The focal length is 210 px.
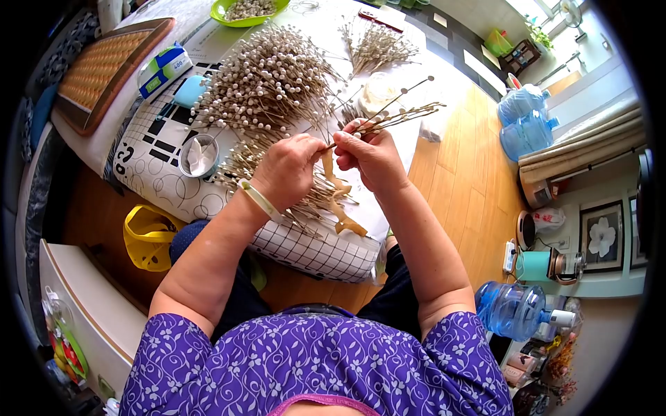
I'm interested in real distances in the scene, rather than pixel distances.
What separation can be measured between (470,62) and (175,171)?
210.1cm

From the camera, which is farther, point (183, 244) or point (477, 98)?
point (477, 98)

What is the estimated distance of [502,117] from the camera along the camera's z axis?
107.3 centimetres

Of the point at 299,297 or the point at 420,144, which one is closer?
the point at 299,297

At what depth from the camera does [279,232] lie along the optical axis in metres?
0.358

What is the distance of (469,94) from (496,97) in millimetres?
526

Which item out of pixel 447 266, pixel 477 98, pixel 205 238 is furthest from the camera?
pixel 477 98

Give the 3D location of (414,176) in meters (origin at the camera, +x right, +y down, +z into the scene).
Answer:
(0.380, -0.127, 0.885)

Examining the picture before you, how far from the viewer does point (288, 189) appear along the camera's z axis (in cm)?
24.7

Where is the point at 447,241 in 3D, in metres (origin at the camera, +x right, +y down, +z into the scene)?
(0.169, 0.052, 0.267)

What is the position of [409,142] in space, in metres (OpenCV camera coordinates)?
(0.183, -0.141, 0.443)

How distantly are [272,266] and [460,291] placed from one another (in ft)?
2.017

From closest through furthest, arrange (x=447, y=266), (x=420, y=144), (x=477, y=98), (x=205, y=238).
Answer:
(x=205, y=238), (x=447, y=266), (x=420, y=144), (x=477, y=98)

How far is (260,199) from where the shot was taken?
0.794 ft

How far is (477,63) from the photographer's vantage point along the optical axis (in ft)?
4.126

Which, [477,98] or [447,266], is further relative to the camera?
[477,98]

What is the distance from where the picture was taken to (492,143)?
3.454 feet

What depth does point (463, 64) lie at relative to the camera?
120.6cm

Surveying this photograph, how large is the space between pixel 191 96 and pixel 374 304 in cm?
58.8

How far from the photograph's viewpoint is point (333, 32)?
455 mm

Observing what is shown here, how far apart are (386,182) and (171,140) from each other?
423 millimetres

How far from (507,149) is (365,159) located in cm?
146.0

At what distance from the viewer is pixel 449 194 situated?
89.5 cm
